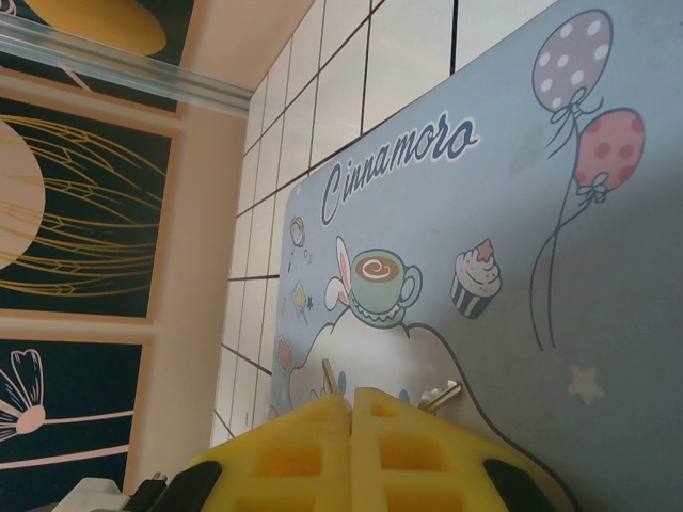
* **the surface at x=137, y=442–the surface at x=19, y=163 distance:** 18.2 in
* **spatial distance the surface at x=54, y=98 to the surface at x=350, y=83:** 21.6 in
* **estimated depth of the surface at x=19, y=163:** 24.4 in
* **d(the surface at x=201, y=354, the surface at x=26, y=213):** 13.3 in
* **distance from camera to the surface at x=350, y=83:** 13.5 in
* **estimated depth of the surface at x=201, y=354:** 28.0 in
